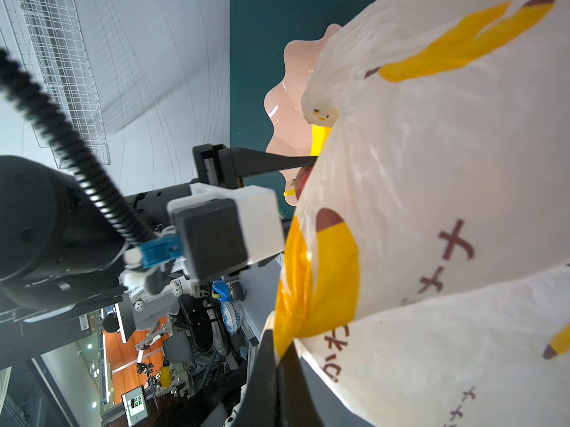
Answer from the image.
What's the extra depth of point x=225, y=314 beyond point x=161, y=131, in inches? Round it. Spell it out.
Fourteen inches.

If you stretched a string from point x=161, y=131 straight to point x=225, y=314, how long would it be, in inches? Round it. Spell it out.
Twenty-eight inches.

Could you figure out which of point x=219, y=111 and point x=130, y=100 is farther away?
Point x=219, y=111.

Does point x=154, y=161 fall at a range of less than 21 inches from the camera?
Nope.

Which one's further back, point x=64, y=54 or point x=176, y=110?
Point x=176, y=110.

If you stretched a string from point x=176, y=110 straight to point x=64, y=54, how long would it be, in inches? Round it. Spell it out.
Nine inches.

